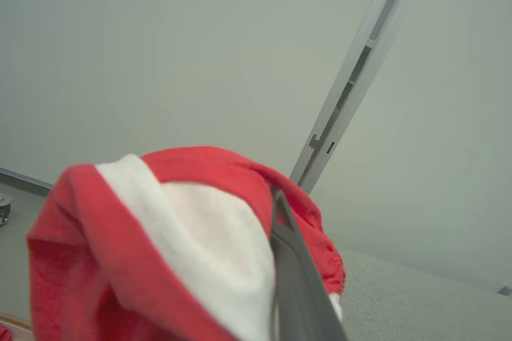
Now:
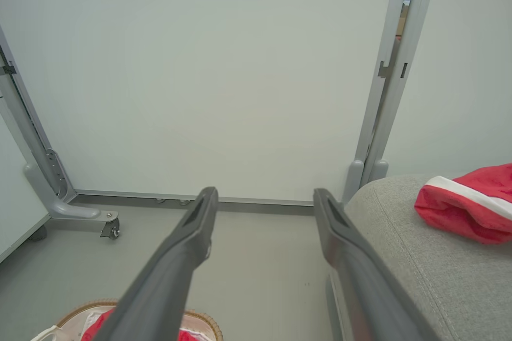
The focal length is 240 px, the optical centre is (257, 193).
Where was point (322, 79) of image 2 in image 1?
[262, 132]
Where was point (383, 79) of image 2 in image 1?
[312, 149]
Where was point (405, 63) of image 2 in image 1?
[333, 142]
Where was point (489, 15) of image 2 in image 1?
[404, 125]
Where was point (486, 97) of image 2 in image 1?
[389, 188]
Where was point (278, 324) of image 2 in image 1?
out of view
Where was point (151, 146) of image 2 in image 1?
[75, 138]
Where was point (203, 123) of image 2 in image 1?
[139, 134]
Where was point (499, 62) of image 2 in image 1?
[403, 164]
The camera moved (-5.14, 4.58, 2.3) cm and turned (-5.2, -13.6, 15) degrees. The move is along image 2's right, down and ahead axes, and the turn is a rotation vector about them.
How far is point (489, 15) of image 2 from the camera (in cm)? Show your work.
Match in image 1: (404, 125)
Lens distortion: too large to triangulate
Depth ≈ 50.6 cm
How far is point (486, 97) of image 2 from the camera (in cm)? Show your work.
Match in image 1: (389, 188)
Lens distortion: too large to triangulate
Depth ≈ 60.5 cm
